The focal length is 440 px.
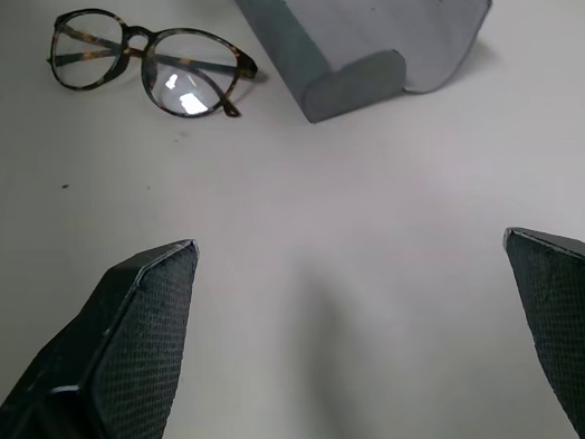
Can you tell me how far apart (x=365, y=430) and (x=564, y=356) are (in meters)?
0.080

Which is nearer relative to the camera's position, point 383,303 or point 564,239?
point 564,239

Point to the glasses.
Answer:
[145,53]

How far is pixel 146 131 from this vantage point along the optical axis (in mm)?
231

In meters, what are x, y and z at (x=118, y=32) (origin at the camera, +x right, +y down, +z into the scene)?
(-0.111, -0.120, 0.286)

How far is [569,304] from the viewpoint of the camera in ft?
0.243

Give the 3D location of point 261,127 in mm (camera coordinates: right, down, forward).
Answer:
(-16, -47, 230)

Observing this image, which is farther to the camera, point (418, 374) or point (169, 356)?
point (418, 374)

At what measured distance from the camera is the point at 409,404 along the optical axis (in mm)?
141

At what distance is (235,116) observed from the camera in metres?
0.236

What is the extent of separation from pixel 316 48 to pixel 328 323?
0.131m

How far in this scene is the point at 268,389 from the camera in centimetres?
14.8

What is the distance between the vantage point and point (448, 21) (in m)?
0.245

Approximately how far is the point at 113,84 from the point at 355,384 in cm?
21.1

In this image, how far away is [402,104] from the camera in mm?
238

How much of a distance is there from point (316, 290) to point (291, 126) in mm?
97

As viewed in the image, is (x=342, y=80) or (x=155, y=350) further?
(x=342, y=80)

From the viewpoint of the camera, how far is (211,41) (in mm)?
278
